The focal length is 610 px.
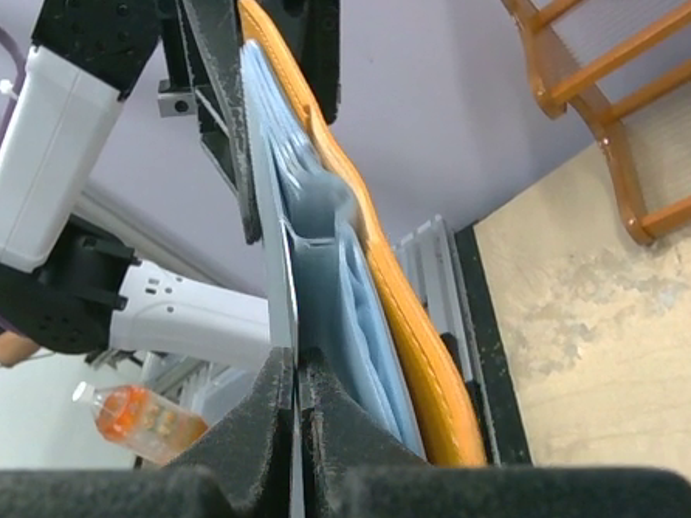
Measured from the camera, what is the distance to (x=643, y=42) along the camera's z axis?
0.46 m

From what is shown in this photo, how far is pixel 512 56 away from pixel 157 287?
44.1 centimetres

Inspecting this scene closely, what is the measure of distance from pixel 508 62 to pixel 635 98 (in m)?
0.13

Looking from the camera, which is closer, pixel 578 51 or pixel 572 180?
pixel 578 51

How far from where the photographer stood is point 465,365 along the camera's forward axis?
0.63 metres

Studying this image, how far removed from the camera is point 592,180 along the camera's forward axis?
651mm

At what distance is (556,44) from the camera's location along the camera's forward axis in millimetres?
575

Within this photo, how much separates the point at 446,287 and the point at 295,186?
1.976 ft

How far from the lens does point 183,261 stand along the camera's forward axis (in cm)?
83.7

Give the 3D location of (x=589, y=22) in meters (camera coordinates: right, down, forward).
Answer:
(0.214, -0.207, 0.559)

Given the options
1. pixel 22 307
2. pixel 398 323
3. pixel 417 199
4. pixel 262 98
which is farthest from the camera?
pixel 417 199

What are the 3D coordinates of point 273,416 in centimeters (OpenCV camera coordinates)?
(-1.1, 2.5, 9.5)

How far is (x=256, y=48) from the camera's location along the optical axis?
0.539 ft

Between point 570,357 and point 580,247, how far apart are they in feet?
0.40

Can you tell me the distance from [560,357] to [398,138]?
12.62 inches

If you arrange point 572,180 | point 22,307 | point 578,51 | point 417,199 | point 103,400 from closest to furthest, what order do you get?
point 22,307 → point 578,51 → point 572,180 → point 417,199 → point 103,400

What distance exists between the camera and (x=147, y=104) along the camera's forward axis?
691 millimetres

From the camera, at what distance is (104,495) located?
0.03m

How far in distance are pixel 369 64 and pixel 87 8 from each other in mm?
412

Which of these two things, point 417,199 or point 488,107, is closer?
point 488,107

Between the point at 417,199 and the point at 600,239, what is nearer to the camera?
the point at 600,239

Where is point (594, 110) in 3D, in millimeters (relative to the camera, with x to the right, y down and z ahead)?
(232, -138, 593)

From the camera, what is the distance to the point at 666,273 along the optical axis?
0.53m
